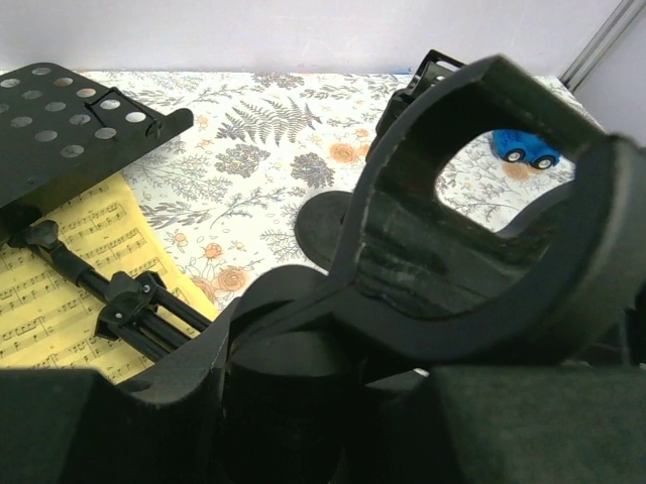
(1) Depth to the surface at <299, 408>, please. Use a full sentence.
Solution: The depth of the surface at <299, 408> is 68 mm.
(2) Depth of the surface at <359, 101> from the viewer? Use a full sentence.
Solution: The surface at <359, 101> has a depth from the camera of 674 mm.
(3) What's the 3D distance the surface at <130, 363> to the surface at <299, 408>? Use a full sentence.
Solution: The 3D distance between the surface at <130, 363> and the surface at <299, 408> comes to 350 mm.
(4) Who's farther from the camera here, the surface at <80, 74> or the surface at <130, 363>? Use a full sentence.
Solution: Of the surface at <80, 74> and the surface at <130, 363>, the one with the larger depth is the surface at <80, 74>.
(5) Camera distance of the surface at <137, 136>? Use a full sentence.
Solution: The distance between the lens and the surface at <137, 136> is 418 mm.
